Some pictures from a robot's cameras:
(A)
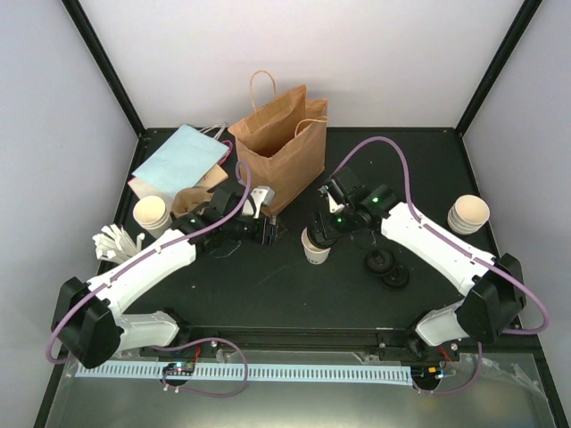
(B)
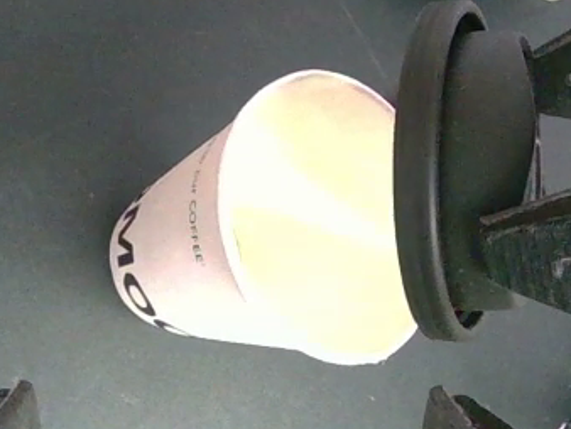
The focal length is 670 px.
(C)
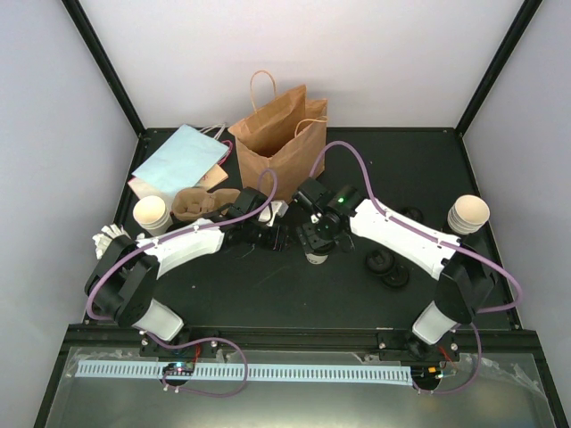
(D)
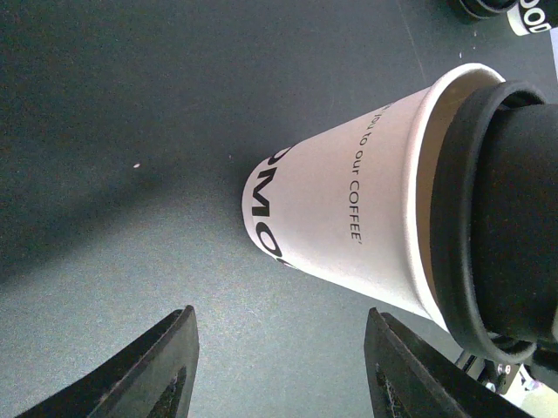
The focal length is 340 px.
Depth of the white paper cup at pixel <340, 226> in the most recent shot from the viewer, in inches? 4 inches
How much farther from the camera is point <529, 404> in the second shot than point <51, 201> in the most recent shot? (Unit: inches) 11 inches
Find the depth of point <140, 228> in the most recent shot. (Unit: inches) 6 inches
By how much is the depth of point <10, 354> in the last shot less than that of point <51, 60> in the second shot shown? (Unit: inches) 6 inches
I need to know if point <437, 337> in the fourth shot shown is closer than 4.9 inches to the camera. no
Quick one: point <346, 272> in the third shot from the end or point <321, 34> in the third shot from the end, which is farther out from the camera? point <321, 34> in the third shot from the end
